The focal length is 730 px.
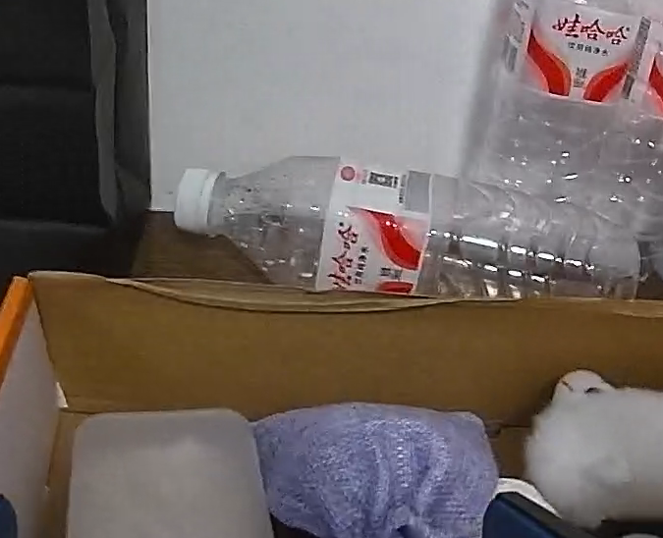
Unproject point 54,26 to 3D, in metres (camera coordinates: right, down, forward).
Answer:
(-0.093, -0.085, 0.231)

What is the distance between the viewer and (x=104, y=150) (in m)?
0.272

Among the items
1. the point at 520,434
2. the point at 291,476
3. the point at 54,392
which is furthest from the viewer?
the point at 520,434

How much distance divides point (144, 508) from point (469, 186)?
0.709 ft

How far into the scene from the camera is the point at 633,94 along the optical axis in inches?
13.39

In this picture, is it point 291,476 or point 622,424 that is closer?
point 291,476

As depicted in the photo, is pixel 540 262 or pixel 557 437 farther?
pixel 540 262

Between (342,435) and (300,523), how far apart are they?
1.13 inches

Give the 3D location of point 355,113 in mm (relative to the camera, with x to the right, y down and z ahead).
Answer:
(14, -85, 394)

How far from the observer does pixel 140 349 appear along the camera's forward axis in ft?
0.849

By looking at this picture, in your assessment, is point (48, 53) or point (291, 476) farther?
point (48, 53)

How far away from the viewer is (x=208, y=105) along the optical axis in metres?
0.386

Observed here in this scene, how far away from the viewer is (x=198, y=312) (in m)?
0.252

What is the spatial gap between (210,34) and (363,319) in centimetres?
18.6

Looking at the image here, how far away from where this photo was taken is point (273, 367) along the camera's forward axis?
268 millimetres

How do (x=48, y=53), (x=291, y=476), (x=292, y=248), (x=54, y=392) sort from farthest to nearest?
(x=292, y=248) > (x=54, y=392) > (x=48, y=53) > (x=291, y=476)

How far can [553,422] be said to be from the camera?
0.251 meters

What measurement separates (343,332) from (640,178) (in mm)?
206

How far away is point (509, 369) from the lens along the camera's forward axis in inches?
10.95

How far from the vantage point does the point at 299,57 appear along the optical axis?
373 millimetres

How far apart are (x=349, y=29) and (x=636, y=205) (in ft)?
0.592

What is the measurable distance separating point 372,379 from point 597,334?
0.090m

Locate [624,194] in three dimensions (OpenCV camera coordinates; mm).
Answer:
(159, -41, 374)
